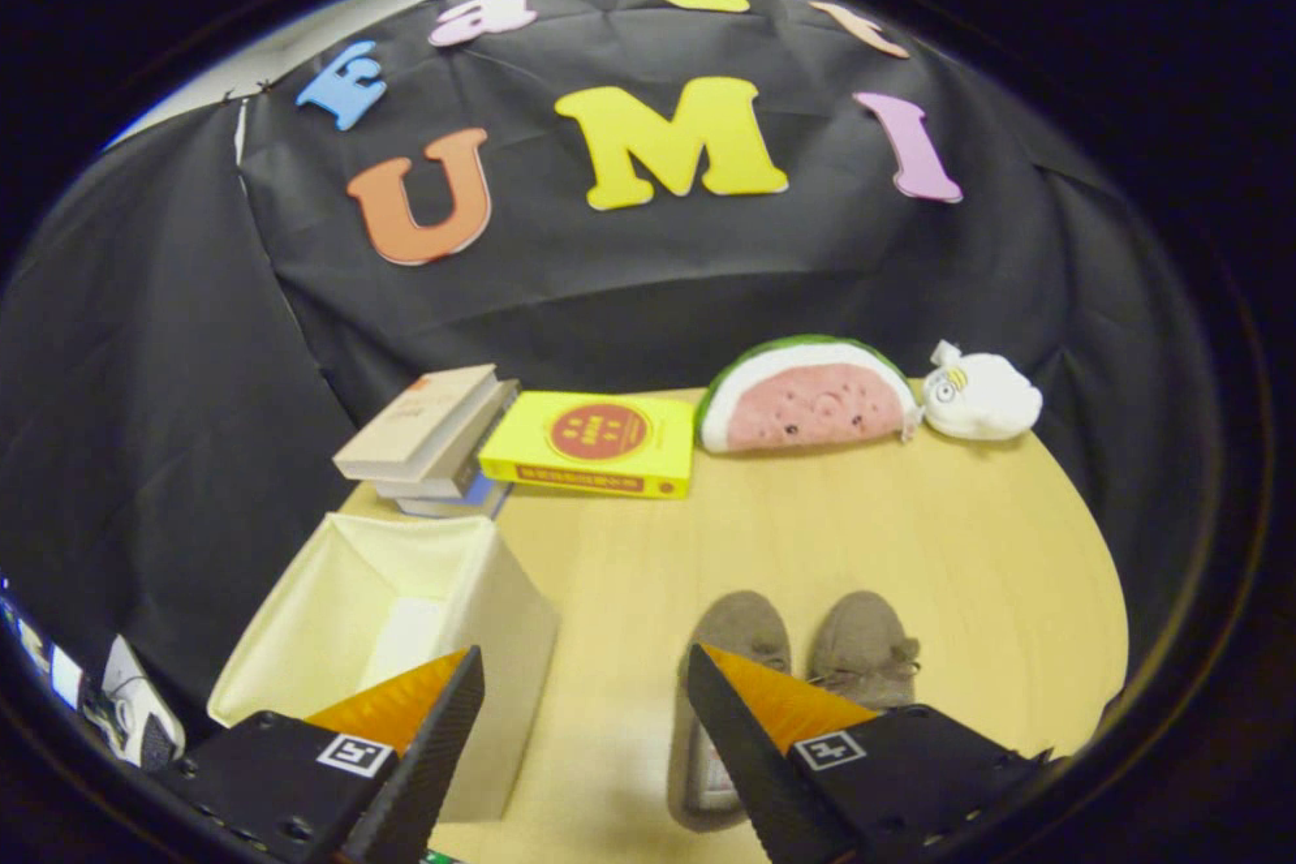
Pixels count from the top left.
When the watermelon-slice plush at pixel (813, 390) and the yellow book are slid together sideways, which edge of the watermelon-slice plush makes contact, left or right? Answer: Left
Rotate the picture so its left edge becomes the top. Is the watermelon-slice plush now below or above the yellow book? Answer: Below
